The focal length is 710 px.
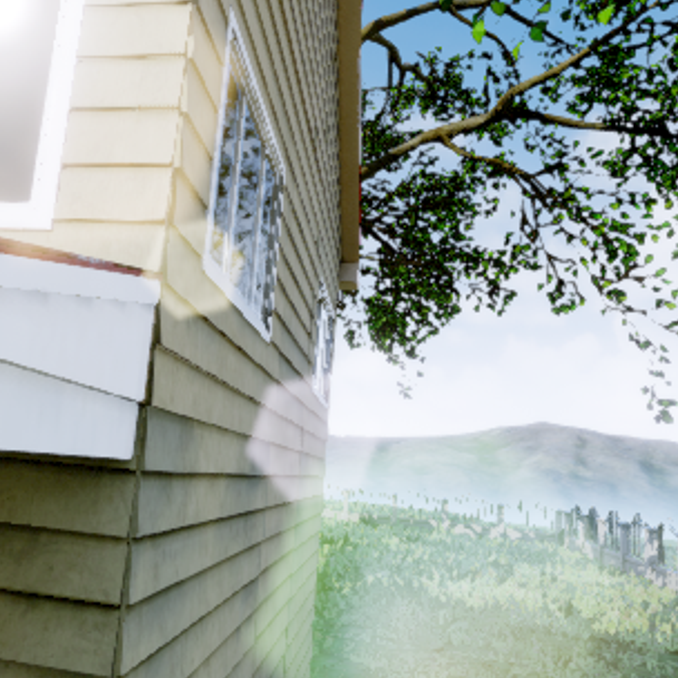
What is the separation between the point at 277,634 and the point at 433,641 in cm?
919

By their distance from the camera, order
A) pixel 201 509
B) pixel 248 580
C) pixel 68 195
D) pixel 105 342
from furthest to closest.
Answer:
pixel 248 580 → pixel 201 509 → pixel 68 195 → pixel 105 342

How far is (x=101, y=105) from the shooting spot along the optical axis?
2962 millimetres

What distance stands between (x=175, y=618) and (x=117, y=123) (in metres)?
2.24

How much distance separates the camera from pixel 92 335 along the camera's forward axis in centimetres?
219

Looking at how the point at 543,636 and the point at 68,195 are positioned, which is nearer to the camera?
the point at 68,195

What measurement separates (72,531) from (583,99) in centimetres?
2721

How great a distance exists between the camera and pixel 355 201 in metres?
10.4

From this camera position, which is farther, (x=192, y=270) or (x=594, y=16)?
(x=594, y=16)

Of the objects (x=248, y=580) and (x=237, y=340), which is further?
(x=248, y=580)

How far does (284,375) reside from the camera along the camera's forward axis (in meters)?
6.13

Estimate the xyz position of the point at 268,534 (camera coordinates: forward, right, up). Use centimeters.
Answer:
(575, -60, -158)

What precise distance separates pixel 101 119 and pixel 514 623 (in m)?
17.2

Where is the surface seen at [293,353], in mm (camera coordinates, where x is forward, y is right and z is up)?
(6600, -461, -135)

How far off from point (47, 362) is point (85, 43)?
180 centimetres

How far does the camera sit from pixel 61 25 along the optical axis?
309cm

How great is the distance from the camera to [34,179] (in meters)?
2.96

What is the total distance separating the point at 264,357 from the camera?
512 cm

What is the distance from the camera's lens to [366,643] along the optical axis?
14.1 meters

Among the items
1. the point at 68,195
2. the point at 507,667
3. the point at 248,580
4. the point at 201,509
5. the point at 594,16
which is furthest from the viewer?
the point at 594,16

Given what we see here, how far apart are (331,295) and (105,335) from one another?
7.83m

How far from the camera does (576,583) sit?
2487cm

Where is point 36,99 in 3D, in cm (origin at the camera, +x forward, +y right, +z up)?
(306, -137, 108)
